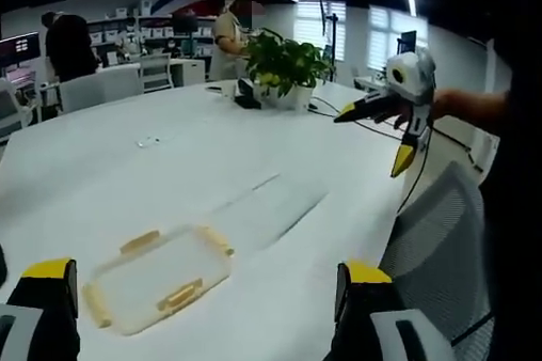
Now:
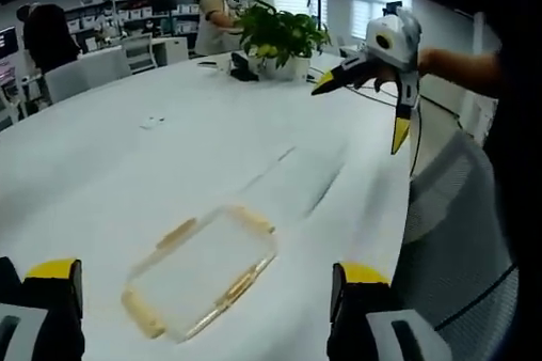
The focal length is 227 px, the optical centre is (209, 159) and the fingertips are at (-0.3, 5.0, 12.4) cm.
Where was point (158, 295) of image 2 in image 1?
[114, 292]
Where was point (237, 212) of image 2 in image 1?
[202, 231]
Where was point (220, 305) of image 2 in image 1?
[163, 310]
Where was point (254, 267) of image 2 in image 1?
[199, 281]
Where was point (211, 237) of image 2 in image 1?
[174, 251]
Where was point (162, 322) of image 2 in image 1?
[111, 315]
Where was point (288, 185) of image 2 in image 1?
[259, 212]
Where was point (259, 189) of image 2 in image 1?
[228, 214]
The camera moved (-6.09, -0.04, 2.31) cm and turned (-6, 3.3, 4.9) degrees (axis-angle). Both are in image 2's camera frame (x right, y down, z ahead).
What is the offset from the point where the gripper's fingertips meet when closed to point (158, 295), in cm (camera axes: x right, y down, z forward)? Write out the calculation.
Match in image 1: (114, 292)
Lens distortion: too large to triangulate
Depth ≈ 21.7 cm
Right of the camera ≈ -5.7 cm
Down from the camera ≈ 15.2 cm
Offset = (right, down, depth) − fingertips = (-5.7, 15.2, 21.7) − (-0.3, 5.0, 12.4) = (-5.4, 10.2, 9.3) cm
Between the fingers? no
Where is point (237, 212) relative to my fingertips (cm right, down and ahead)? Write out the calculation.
Match in image 1: (202, 231)
Lens distortion: small
Without the rotation = (202, 231) rotated by (6, -3.3, -4.9) degrees = (194, 207)
Shift in x = 194 − 237 = -43 px
Pixels from centre = 194 − 209 = -15 px
Depth = (focal length × move right − pixels from centre × move ahead) ÷ shift = (227 × (-6.09) − (-15) × 2.31) ÷ (-43) = (-1382.43 − (-34.65)) ÷ (-43) = -1347.78 ÷ (-43) = 31.3 cm
Right of the camera ≈ 4.0 cm
Down from the camera ≈ 7.5 cm
Offset = (right, down, depth) − fingertips = (4.0, 7.5, 31.3) − (-0.3, 5.0, 12.4) = (4.3, 2.5, 18.9) cm
Between the fingers? no
